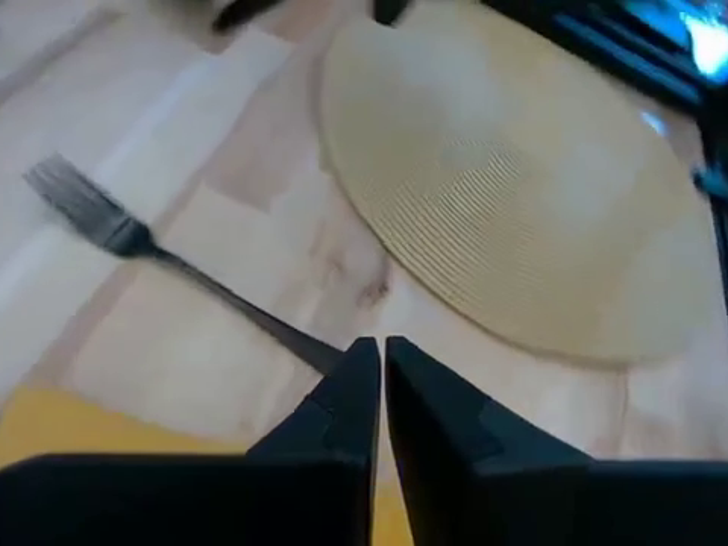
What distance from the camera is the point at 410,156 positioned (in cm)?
38.6

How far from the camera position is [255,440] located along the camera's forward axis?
24.4 cm

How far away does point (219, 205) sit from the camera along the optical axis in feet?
0.990

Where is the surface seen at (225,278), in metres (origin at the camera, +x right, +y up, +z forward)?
(-0.081, -0.003, 0.279)

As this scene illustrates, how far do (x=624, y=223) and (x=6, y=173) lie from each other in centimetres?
46.7

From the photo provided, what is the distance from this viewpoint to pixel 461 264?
353mm

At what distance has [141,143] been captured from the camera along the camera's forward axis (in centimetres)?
30.1

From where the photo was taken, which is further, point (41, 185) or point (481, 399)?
point (41, 185)

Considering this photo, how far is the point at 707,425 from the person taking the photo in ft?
1.230

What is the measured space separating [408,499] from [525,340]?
0.945 ft

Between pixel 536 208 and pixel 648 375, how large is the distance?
0.150 meters

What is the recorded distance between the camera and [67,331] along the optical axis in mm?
232

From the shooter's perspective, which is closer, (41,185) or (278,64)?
(41,185)

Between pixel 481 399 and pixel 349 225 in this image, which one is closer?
pixel 481 399

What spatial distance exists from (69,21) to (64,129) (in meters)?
0.099

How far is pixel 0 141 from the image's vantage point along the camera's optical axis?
0.264 metres

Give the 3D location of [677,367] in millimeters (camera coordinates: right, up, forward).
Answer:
(237, -72, 391)

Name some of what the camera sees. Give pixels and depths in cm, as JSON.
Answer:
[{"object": "fork", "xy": [122, 237], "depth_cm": 26.3}]
